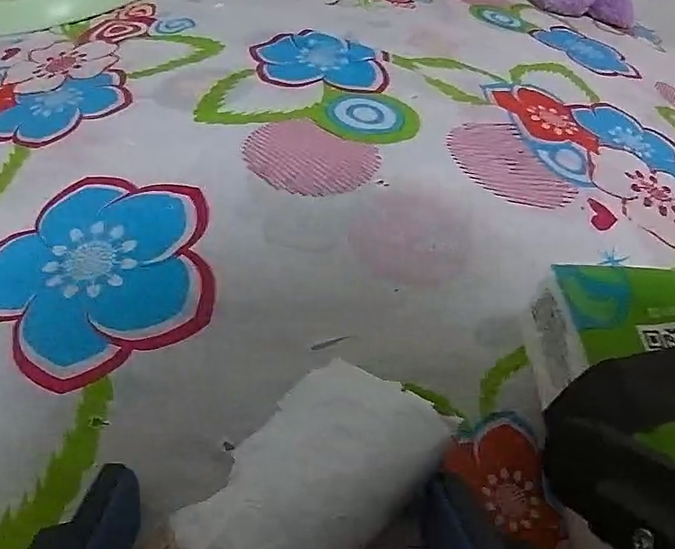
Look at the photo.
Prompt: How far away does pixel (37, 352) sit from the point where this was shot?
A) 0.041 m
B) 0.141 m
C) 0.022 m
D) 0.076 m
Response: B)

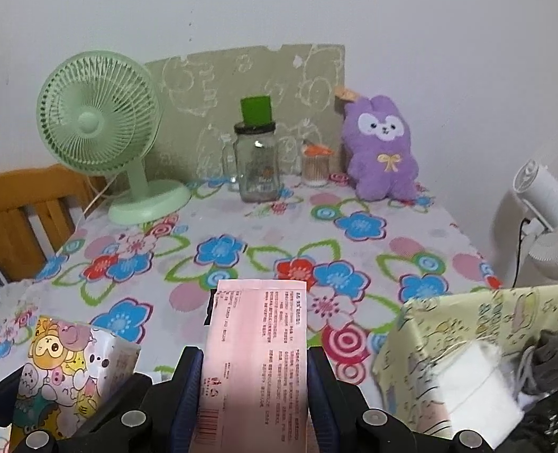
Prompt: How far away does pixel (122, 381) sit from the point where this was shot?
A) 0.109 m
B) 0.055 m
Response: A)

